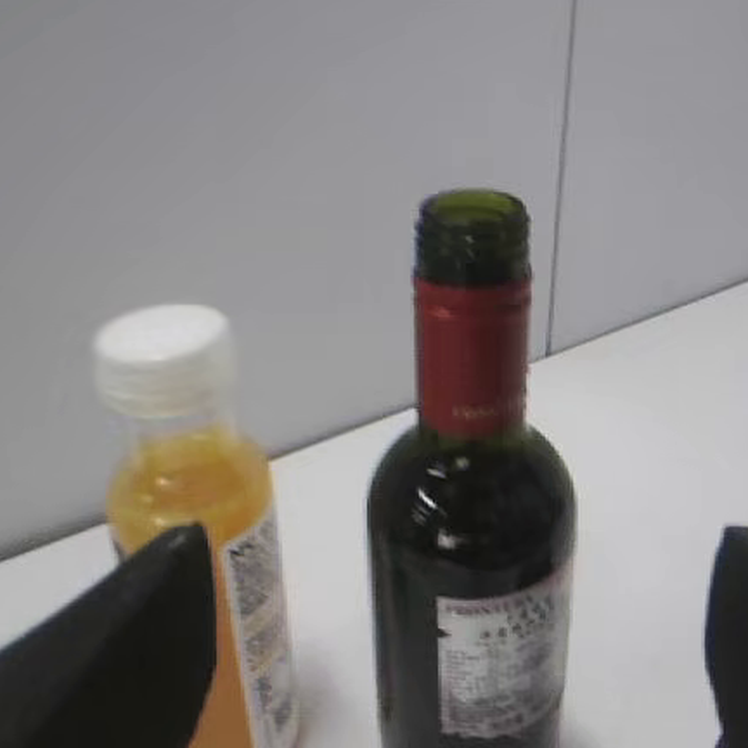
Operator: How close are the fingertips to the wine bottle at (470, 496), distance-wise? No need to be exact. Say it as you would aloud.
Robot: Ten centimetres
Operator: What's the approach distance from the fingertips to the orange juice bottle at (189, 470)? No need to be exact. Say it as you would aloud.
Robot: Fourteen centimetres
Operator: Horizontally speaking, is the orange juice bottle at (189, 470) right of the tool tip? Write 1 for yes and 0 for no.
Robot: 0
